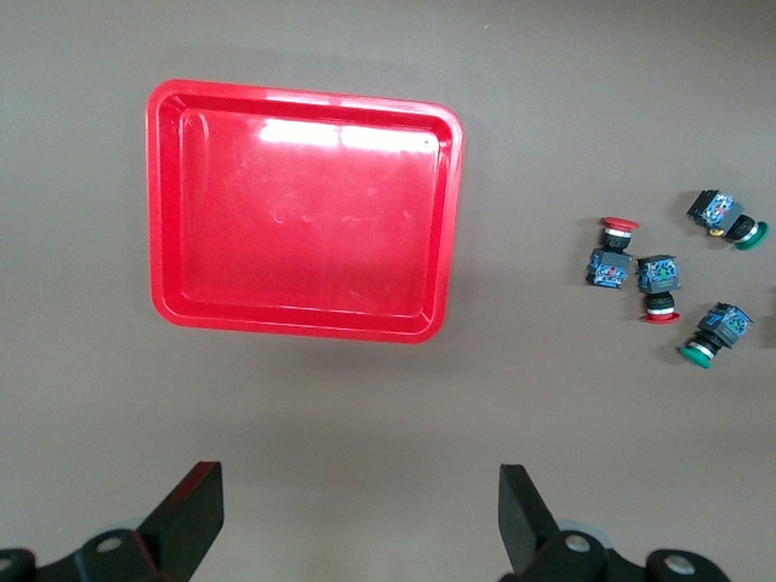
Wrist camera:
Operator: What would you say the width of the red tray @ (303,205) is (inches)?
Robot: 13 inches
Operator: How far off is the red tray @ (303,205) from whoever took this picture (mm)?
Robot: 533 millimetres
